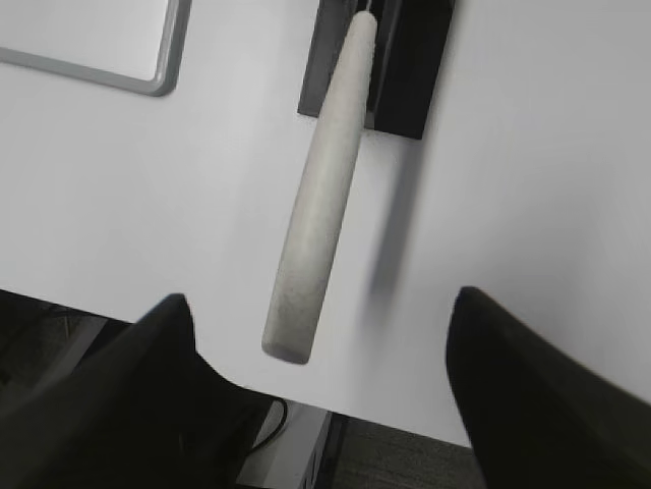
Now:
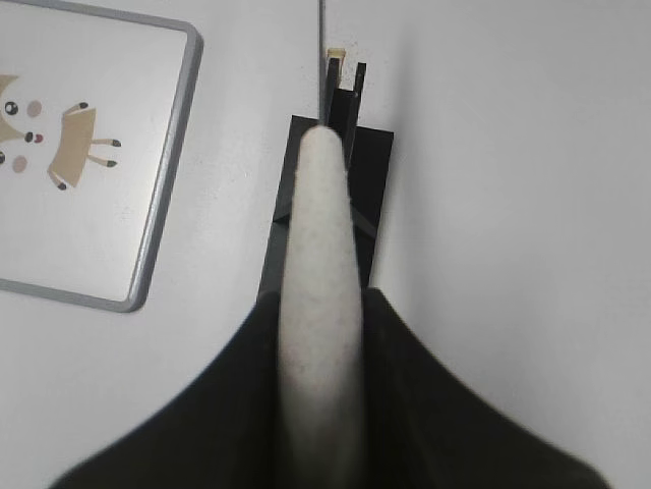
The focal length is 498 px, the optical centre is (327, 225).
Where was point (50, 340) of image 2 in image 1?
[71, 127]
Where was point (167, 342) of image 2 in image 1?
[202, 135]
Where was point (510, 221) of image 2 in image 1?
out of view
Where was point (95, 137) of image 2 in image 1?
out of view
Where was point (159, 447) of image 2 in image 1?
on the gripper
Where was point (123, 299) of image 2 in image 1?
[150, 78]
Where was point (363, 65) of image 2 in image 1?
out of view
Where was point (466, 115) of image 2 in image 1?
out of view
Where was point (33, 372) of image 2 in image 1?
[56, 163]
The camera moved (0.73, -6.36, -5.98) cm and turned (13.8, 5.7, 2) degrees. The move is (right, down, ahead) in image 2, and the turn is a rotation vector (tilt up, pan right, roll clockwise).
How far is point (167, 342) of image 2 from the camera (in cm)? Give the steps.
Match in image 1: (202, 135)
Lens distortion: small
With the camera's turn undone = (202, 135) rotated by (-13.8, -5.7, -2) degrees = (149, 260)
Parallax in y = 260 - 342 = -82 px
Pixels from centre = 260 - 225 = 35 px
Depth = (focal length * move down - pixels from centre * move ahead) / parallax = (498 * (-6.36) - 35 * (-5.98)) / (-82) = (-3167.28 - (-209.3)) / (-82) = -2957.98 / (-82) = 36.1 cm
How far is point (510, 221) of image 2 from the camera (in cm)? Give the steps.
Match in image 1: out of view, so can't triangulate
Depth ≈ 38.2 cm
